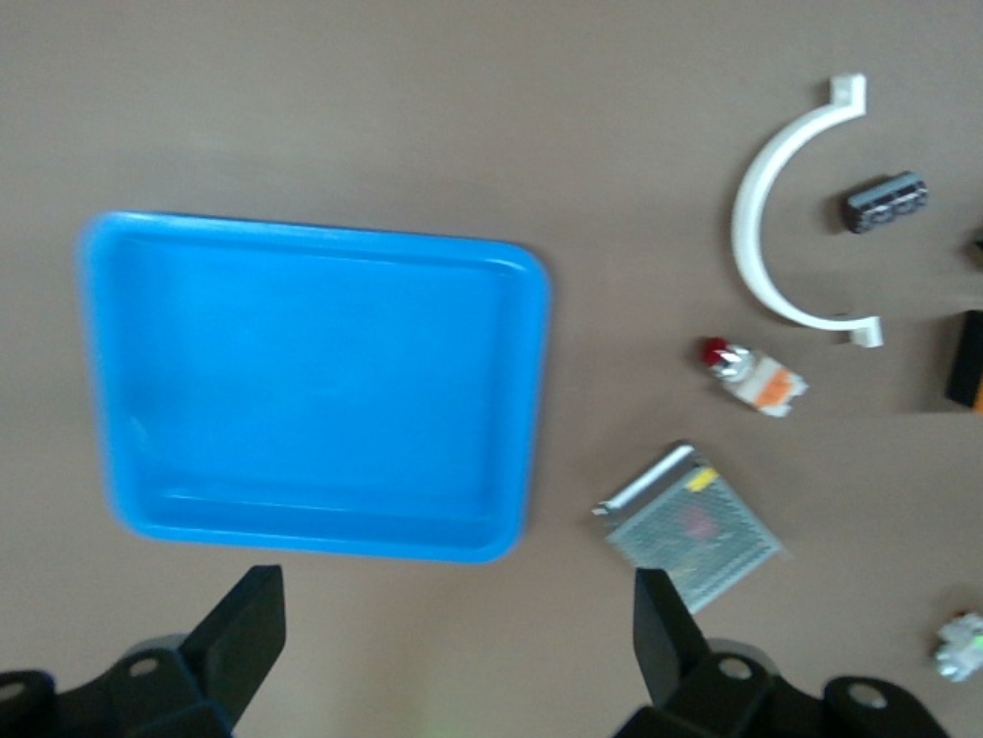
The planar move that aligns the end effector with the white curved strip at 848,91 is 9.9 in right and 9.3 in up.
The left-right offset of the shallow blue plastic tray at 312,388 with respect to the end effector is 5.5 in left.
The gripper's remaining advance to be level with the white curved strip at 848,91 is 10.3 in.
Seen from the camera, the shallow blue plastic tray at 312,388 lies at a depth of 18.9 in.
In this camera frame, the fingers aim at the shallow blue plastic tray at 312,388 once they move up.
